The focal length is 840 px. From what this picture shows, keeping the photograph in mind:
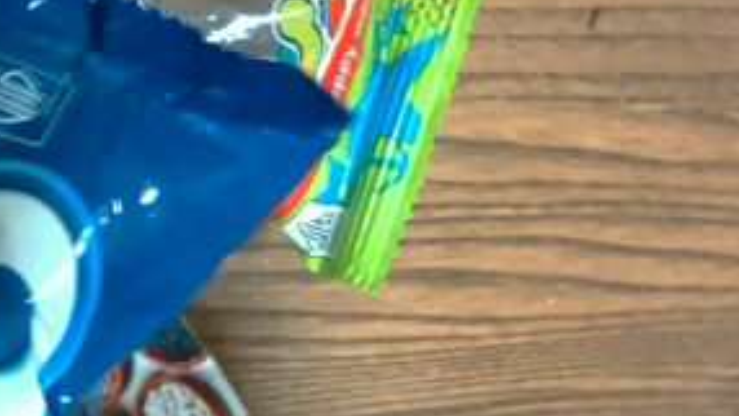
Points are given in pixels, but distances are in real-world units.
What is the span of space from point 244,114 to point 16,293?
0.120ft

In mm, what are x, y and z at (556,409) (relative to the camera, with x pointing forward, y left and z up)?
(227, -46, -51)

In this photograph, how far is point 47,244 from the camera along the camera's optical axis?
0.097m

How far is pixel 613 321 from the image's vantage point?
230 millimetres

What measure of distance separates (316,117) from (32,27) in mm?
40

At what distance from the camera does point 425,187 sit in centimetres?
19.3

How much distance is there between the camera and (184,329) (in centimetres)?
15.5

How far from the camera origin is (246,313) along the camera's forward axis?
0.584 ft

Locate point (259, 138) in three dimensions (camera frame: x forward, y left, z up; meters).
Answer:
(0.109, 0.015, 0.009)

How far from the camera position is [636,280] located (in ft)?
0.755

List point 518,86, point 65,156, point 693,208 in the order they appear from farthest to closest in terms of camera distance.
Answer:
1. point 693,208
2. point 518,86
3. point 65,156

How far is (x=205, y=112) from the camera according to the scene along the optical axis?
4.20 inches

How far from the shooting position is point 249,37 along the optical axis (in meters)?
0.122

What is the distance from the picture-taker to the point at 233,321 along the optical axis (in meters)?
0.177

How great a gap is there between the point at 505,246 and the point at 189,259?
0.371ft

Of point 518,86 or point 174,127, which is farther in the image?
point 518,86

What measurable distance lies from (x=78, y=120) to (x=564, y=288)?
148 millimetres

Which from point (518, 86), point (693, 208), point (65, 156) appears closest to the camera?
point (65, 156)

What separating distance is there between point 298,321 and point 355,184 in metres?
0.049

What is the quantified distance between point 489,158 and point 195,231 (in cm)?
10.5

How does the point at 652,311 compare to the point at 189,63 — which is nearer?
the point at 189,63

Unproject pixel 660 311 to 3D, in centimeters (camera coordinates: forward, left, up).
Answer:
(23.7, -7.4, -2.7)

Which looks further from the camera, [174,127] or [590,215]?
[590,215]
